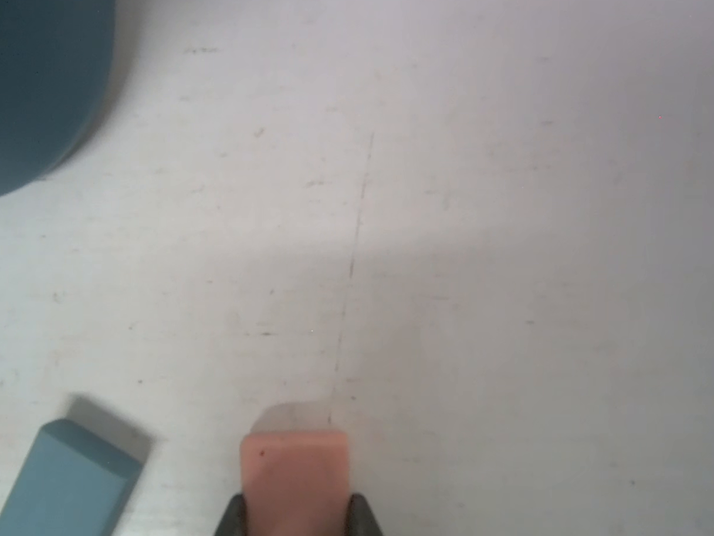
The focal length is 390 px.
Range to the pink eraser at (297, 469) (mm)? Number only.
81
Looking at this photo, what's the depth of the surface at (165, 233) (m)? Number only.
0.085
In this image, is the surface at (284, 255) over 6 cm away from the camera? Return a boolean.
True
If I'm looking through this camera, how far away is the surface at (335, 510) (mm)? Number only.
81
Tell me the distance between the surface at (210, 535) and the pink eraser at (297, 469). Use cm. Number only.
2.5
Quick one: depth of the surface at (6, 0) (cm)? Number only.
6.1
